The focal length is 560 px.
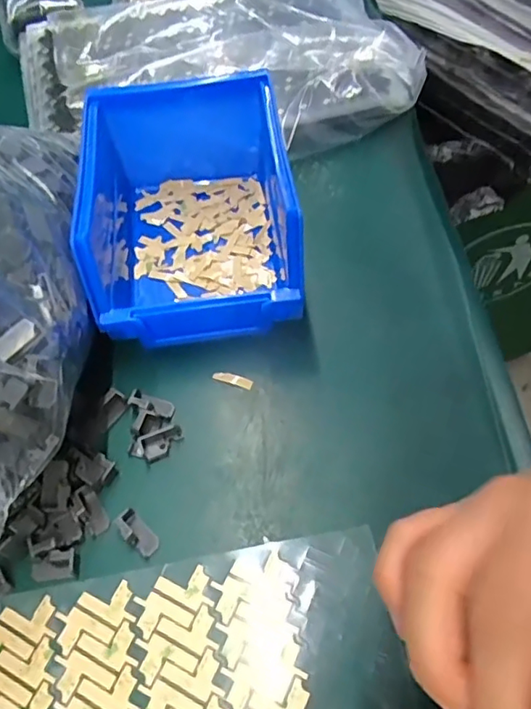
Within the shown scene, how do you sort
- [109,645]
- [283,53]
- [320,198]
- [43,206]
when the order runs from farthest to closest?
[283,53] → [320,198] → [43,206] → [109,645]

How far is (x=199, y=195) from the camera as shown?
1.182 feet

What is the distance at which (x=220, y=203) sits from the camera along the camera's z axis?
35.6cm

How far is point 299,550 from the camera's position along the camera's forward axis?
249 mm

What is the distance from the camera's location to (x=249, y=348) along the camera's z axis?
304mm

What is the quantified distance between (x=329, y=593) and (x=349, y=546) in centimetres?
2.2

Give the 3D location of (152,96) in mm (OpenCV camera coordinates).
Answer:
(-64, -147, 319)

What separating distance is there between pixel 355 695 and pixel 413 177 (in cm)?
29.0

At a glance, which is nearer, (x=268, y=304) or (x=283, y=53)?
(x=268, y=304)

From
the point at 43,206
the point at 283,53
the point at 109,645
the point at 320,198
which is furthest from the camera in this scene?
the point at 283,53

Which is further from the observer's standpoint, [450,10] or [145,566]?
[450,10]

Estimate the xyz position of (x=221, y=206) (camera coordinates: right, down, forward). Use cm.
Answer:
(-2.8, -9.4, 35.5)

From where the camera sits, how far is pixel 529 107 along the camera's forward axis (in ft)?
1.719

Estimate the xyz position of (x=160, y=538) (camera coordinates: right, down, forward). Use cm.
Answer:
(-4.7, 8.3, 25.3)

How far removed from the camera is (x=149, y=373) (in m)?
0.296

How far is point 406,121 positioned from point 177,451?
0.910 feet

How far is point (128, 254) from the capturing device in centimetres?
33.7

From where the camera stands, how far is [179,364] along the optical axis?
298 millimetres

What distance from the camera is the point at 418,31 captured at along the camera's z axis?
22.78 inches

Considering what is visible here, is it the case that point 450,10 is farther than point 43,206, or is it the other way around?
point 450,10

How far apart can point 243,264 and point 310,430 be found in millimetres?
109

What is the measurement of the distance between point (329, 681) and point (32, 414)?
15.7 cm

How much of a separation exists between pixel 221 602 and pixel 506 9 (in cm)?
53.9
